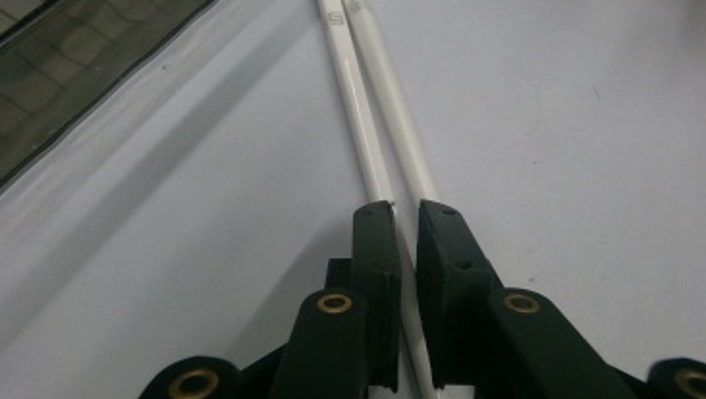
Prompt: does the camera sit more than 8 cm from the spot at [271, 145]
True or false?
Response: True

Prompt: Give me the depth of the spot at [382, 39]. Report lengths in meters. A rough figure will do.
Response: ~0.14 m

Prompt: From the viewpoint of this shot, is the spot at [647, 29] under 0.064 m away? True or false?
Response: False

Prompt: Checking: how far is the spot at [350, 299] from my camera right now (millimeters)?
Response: ~70 mm

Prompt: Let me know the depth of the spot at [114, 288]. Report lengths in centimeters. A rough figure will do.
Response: ~11 cm

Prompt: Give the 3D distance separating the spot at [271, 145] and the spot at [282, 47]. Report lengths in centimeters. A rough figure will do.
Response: ~4 cm

